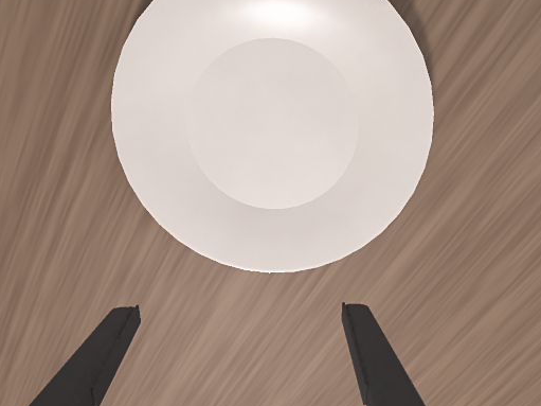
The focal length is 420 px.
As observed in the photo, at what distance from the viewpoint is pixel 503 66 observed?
21.6 cm

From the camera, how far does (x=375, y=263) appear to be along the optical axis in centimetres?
26.7

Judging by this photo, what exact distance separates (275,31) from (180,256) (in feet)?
0.49

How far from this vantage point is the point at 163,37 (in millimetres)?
210

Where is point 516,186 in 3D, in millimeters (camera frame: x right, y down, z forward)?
(146, -10, 241)

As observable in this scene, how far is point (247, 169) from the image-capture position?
24.4 cm

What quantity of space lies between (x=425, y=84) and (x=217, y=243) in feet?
0.48

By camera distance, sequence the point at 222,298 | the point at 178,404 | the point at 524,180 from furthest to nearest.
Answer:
1. the point at 178,404
2. the point at 222,298
3. the point at 524,180

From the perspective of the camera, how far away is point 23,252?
281mm

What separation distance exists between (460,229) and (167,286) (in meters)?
0.19

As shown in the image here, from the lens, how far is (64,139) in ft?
0.81

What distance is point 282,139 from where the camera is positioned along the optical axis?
0.773 feet

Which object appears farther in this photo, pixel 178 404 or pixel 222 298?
pixel 178 404

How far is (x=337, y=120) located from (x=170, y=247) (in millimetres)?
133

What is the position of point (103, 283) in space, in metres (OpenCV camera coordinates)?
(-0.114, 0.055, 0.287)

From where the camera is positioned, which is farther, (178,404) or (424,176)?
(178,404)

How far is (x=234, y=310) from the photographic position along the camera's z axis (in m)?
0.29

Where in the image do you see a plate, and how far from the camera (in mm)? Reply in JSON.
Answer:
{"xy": [272, 111], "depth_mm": 230}
